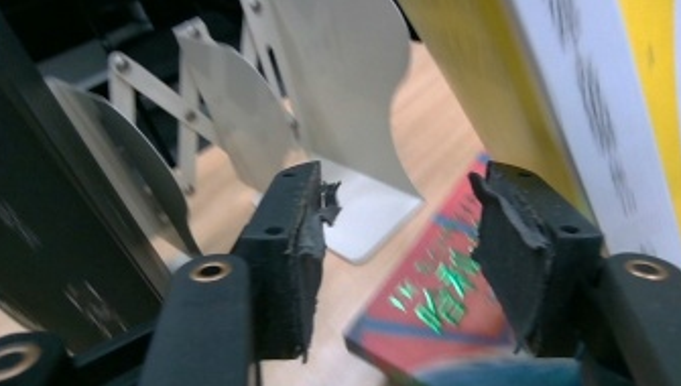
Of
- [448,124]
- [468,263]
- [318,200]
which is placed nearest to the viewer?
[318,200]

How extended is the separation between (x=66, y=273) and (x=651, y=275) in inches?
7.10

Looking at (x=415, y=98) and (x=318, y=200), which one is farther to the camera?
(x=415, y=98)

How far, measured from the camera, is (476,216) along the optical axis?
0.864 feet

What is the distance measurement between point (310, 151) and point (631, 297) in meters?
0.39

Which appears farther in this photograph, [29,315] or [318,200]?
[29,315]

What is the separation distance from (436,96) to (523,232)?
0.43 m

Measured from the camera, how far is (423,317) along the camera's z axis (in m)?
0.22

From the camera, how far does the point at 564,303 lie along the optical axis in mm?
76

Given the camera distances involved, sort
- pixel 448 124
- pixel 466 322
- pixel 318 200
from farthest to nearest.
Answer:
pixel 448 124 → pixel 466 322 → pixel 318 200

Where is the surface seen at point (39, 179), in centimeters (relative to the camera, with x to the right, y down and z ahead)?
(-9.5, -0.4, 14.8)

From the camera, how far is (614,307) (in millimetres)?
62

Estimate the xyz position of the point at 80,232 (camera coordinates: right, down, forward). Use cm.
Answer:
(-9.2, 1.4, 16.3)

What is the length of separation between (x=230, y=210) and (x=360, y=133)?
0.448ft

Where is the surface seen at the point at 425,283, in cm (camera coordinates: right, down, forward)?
(4.7, 5.0, 23.9)

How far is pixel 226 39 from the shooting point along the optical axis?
4.822ft

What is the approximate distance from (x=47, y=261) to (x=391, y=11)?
0.22 metres

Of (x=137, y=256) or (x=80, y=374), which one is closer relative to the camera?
(x=80, y=374)

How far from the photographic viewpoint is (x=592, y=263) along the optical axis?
0.237 ft

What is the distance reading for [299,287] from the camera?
8.1 cm

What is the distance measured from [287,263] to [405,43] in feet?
0.77

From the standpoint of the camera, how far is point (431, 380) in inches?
7.84

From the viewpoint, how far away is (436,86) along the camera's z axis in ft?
1.67
